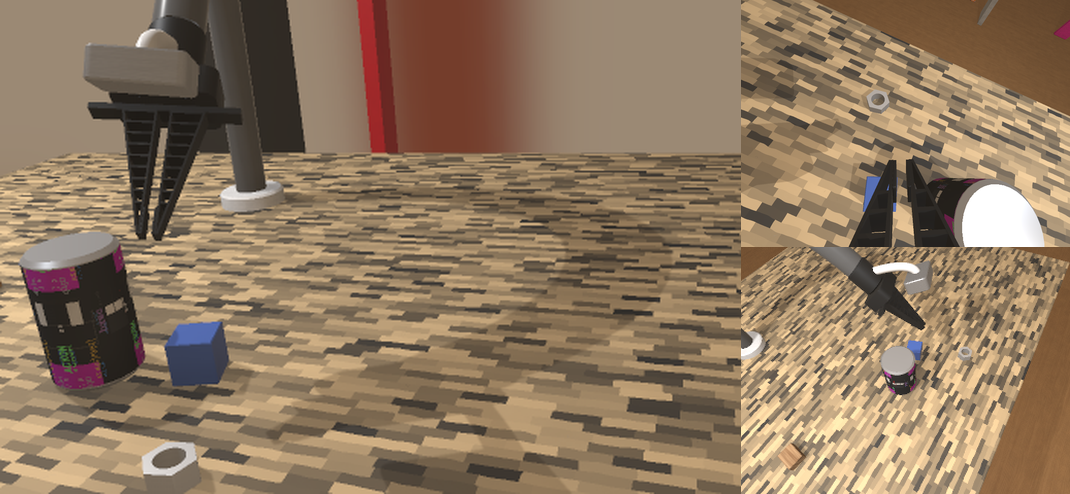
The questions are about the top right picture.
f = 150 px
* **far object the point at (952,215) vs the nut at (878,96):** nut at (878,96)
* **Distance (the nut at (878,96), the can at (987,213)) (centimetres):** 20
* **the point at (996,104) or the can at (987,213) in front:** can at (987,213)
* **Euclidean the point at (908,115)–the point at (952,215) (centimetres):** 16
